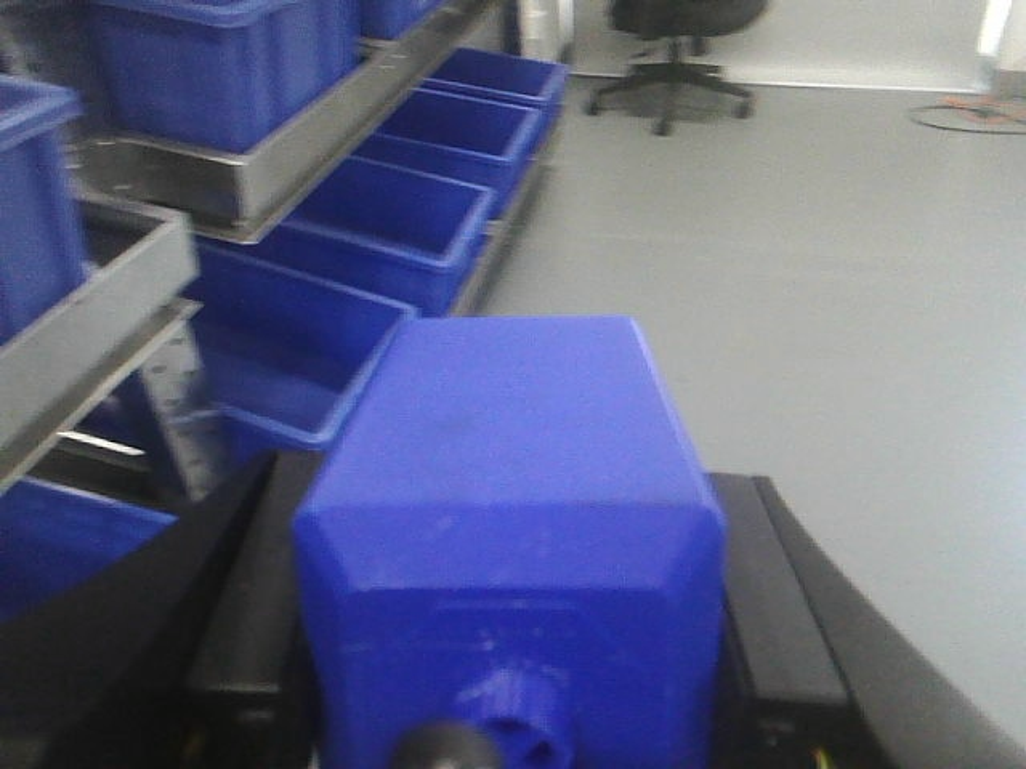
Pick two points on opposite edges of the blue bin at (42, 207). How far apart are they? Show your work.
Real span ≈ 17.1 cm
Edges: (42, 85), (42, 313)
Span in the image = 313 − 85 = 228 px
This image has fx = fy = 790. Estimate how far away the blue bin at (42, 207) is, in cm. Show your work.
Distance = focal length × real span / span in the image = 790 × 17.1 / 228 = 59.3 cm
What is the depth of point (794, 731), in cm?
7.3
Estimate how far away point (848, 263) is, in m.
2.116
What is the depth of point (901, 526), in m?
1.378
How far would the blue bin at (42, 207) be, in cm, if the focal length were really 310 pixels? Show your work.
Distance = focal length × real span / span in the image = 310 × 17.1 / 228 = 23.2 cm
